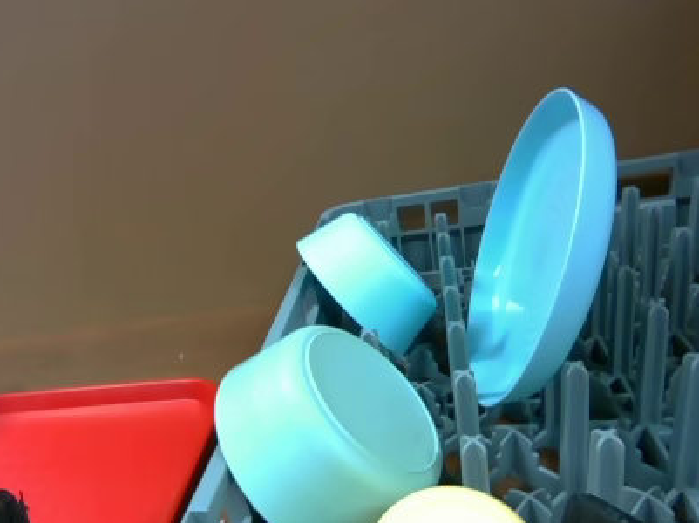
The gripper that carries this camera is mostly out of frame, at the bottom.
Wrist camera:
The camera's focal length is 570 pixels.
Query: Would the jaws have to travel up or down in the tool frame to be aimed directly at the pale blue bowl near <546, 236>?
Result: Down
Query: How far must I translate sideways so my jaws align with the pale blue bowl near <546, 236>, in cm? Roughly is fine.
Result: Right 17 centimetres
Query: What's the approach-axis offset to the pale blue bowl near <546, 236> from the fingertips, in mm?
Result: 289 millimetres
